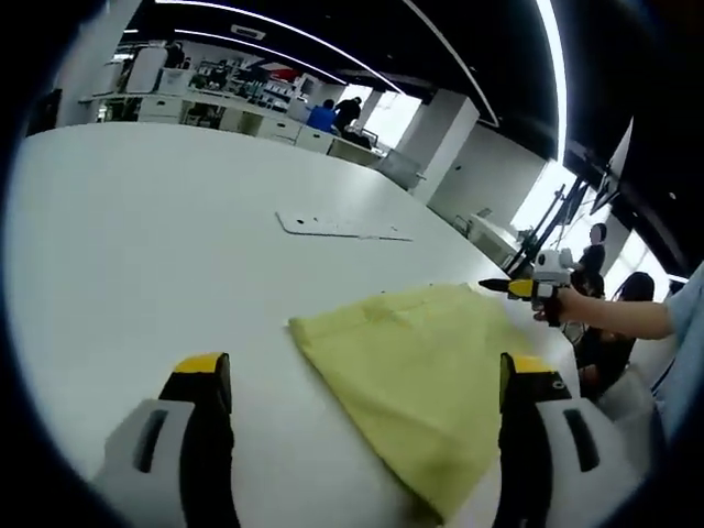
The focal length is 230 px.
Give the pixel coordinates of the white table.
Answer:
(143,231)

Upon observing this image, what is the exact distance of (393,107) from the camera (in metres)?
4.771

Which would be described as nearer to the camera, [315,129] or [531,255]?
[531,255]

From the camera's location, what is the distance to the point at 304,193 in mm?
428

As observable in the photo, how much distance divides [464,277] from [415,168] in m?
2.406

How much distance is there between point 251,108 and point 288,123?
48.9 cm

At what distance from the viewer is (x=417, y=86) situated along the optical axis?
3.925 m

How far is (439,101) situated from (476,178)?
1.736m

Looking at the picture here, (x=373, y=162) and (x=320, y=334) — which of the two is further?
(x=373, y=162)

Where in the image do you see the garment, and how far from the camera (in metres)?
[424, 374], 0.194 metres

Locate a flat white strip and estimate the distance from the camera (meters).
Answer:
(341,228), 0.374 meters

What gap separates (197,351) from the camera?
4.69 inches

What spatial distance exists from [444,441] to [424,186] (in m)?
4.225

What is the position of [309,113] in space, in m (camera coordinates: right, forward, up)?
(-0.545, 2.005, 1.492)

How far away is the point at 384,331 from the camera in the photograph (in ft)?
0.712

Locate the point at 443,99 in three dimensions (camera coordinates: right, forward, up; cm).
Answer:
(148.1, 331.7, 291.3)

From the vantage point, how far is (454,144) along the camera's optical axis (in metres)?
3.646

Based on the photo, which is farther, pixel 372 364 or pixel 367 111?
pixel 367 111

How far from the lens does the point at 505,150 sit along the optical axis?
3.715m

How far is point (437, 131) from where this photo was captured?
3477 mm
